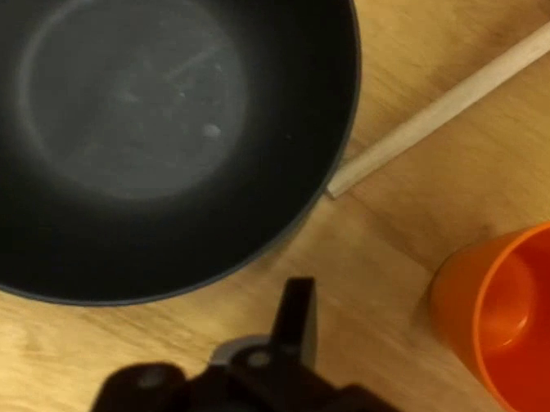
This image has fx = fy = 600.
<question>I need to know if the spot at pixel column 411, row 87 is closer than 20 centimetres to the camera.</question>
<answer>No.</answer>
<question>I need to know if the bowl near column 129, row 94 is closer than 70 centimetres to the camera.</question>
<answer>Yes.</answer>
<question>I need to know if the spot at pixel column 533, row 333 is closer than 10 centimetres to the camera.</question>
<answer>No.</answer>
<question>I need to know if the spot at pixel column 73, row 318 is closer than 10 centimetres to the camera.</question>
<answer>No.</answer>
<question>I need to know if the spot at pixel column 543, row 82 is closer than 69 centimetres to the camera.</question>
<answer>Yes.</answer>
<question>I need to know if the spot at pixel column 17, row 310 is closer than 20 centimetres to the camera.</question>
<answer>No.</answer>
